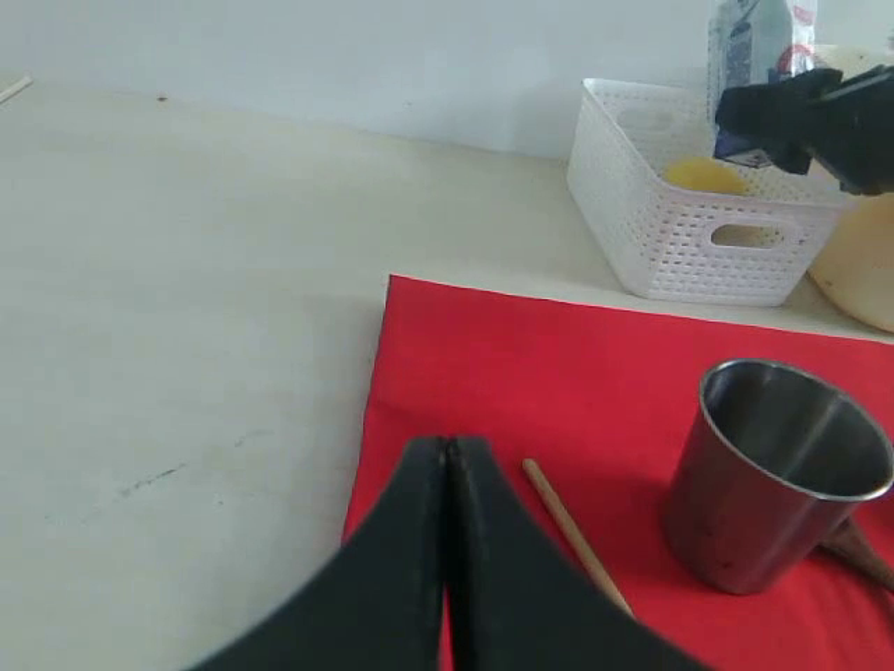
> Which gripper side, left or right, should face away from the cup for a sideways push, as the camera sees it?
left
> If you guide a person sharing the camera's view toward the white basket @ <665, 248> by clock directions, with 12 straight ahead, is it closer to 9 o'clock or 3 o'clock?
3 o'clock
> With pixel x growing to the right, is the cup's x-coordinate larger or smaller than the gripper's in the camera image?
larger
